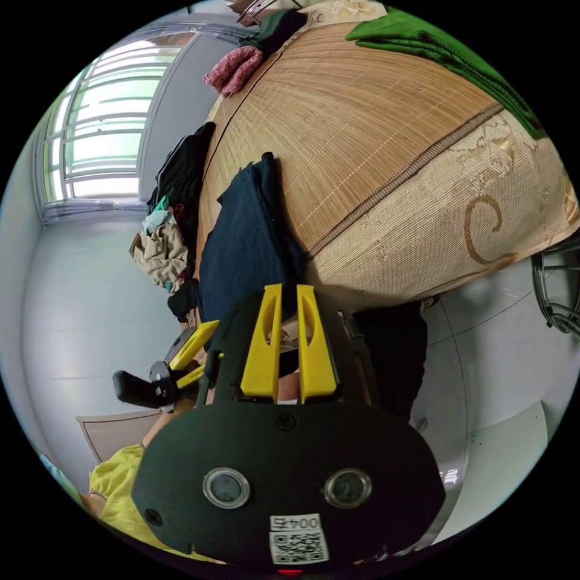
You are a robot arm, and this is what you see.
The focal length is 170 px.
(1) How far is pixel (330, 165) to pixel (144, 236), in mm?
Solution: 1115 millimetres.
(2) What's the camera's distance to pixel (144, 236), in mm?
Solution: 767 millimetres.
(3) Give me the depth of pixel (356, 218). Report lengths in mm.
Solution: 155 millimetres.
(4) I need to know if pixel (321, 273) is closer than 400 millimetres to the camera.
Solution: Yes.
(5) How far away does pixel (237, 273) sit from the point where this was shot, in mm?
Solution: 315 millimetres.
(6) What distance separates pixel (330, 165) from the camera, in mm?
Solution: 172 millimetres.
